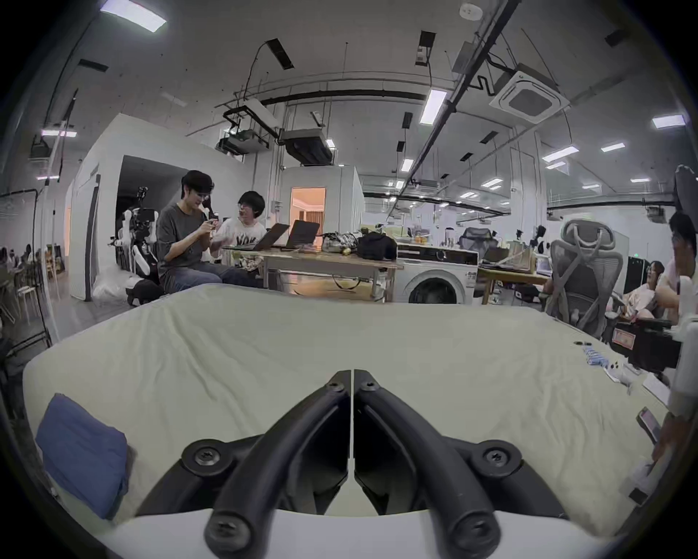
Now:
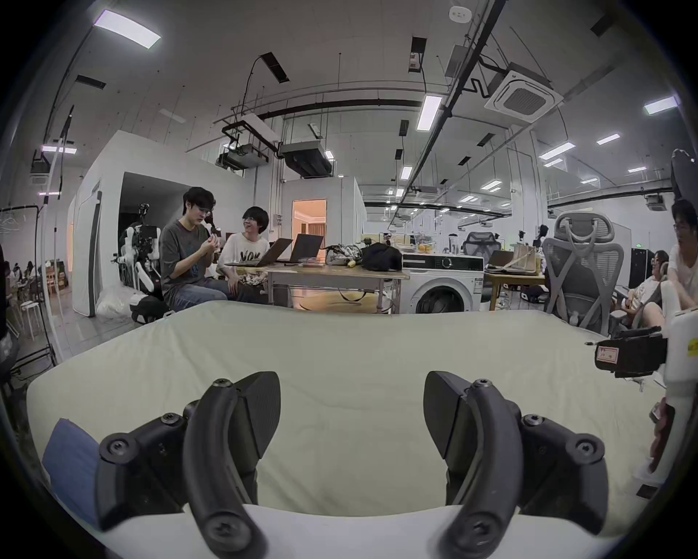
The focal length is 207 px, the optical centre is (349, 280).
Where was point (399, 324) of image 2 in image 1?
[394, 312]
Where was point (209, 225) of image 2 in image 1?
[207, 209]
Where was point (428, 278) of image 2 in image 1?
[422, 269]
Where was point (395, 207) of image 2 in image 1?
[394, 199]
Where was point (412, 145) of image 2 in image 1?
[414, 138]
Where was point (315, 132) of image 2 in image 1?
[317, 120]
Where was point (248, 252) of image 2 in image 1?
[243, 237]
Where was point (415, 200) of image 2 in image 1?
[414, 193]
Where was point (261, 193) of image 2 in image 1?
[260, 179]
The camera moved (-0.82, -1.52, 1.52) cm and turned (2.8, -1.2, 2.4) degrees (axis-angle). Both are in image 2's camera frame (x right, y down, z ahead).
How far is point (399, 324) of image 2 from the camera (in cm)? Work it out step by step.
In image 1: (394, 312)
Lens distortion: small
Without the rotation = (394, 312) rotated by (-2.8, 1.2, -2.4) degrees = (401, 321)
Shift in y = 321 - 324 = -3 px, too small to triangulate
Estimated depth ≈ 82.8 cm
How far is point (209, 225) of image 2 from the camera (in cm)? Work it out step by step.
In image 1: (207, 209)
Lens distortion: too large to triangulate
Estimated depth ≈ 299.1 cm
